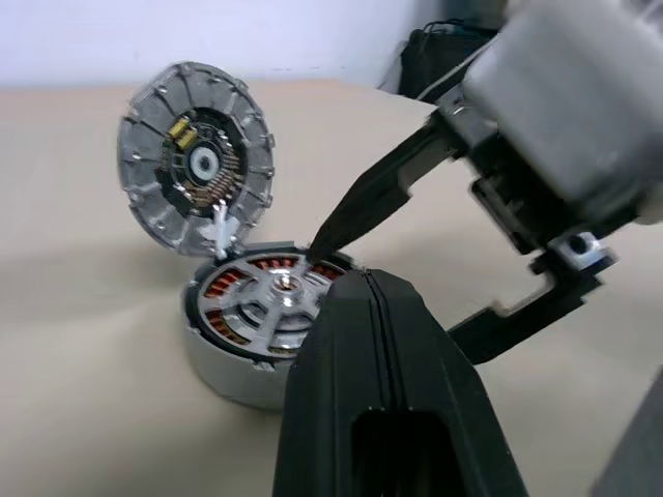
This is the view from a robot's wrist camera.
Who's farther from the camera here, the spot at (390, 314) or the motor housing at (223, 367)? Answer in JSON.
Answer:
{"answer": "motor housing at (223, 367)"}
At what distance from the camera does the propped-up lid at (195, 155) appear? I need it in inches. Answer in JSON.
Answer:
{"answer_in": 7.8}
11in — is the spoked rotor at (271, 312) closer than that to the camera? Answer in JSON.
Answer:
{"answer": true}
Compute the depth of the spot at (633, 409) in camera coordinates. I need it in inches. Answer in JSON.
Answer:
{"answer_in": 7.3}
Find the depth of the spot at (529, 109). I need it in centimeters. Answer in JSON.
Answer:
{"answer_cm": 7.9}
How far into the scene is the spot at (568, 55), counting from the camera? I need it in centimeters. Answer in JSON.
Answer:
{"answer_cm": 7.7}
